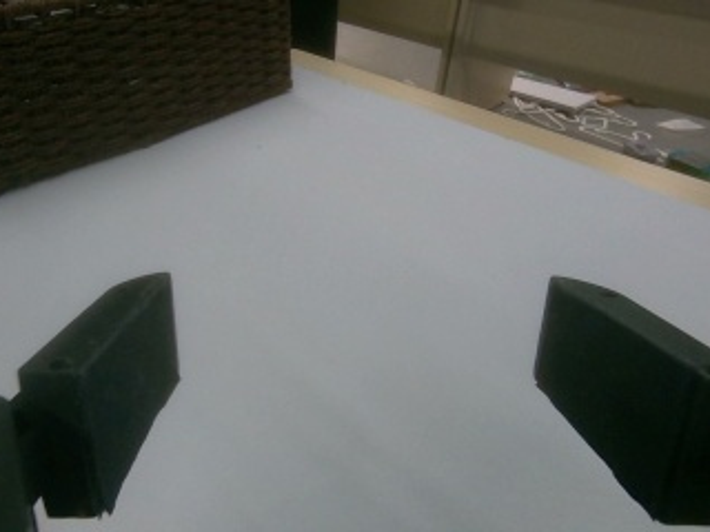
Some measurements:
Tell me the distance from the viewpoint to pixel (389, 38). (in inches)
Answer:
84.1in
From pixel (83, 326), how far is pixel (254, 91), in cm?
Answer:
44.9cm
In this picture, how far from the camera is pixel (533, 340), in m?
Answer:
0.271m
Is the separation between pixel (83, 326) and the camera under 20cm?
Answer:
Yes
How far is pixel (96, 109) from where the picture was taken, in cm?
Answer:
36.0cm
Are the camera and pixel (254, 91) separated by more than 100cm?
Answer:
No
